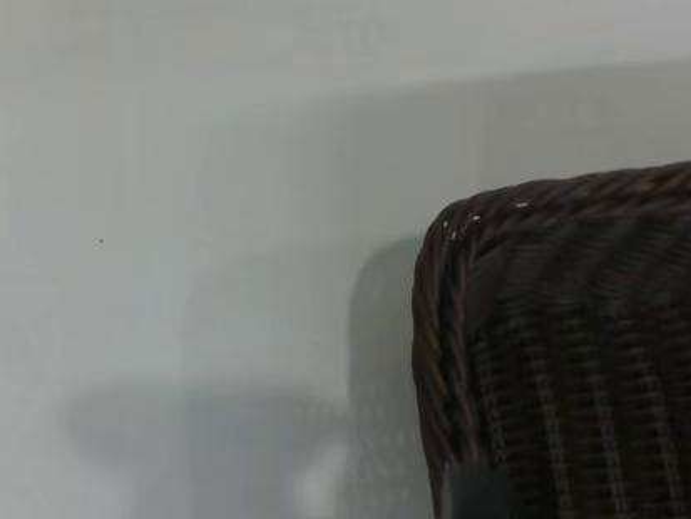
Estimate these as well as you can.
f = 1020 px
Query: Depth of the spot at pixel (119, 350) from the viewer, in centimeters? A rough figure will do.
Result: 40 cm
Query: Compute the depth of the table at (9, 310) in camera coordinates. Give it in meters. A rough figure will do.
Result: 0.40 m
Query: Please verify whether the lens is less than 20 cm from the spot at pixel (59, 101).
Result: No
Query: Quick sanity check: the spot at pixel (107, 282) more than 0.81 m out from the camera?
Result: No
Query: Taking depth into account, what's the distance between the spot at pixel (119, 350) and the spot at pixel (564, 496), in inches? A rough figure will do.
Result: 7 in
